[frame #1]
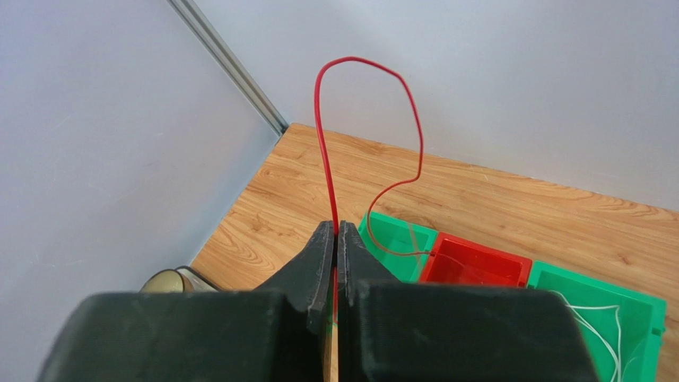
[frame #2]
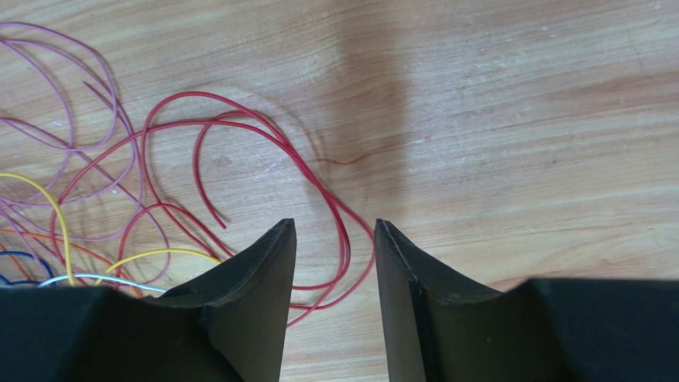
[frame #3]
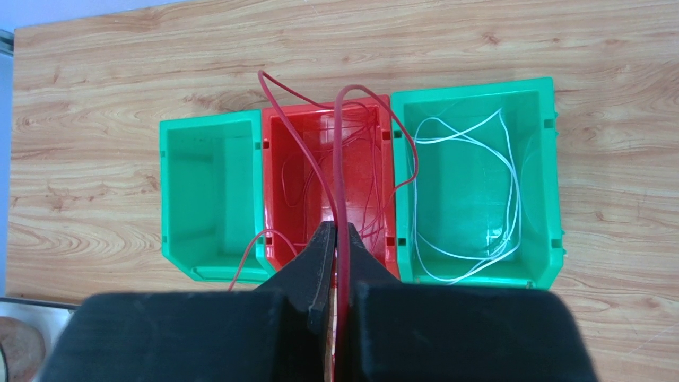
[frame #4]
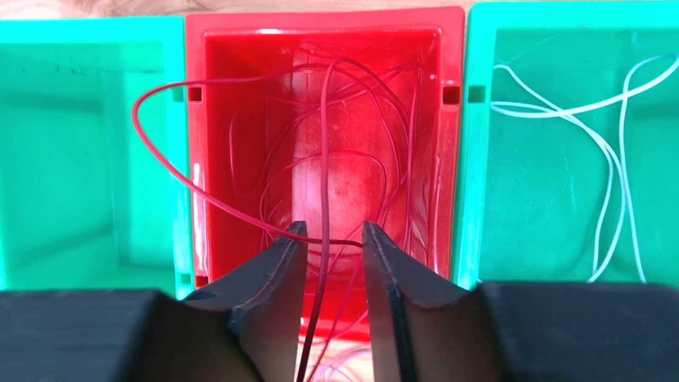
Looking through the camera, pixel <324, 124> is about twenty-two centimetres away.
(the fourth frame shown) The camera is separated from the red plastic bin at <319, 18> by fourteen centimetres.
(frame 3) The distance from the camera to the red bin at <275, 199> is thirty-two centimetres.
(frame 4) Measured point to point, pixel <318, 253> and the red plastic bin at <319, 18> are fifteen centimetres apart.
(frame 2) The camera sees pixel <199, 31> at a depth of fourteen centimetres.
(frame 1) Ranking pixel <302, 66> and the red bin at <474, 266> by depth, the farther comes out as pixel <302, 66>.
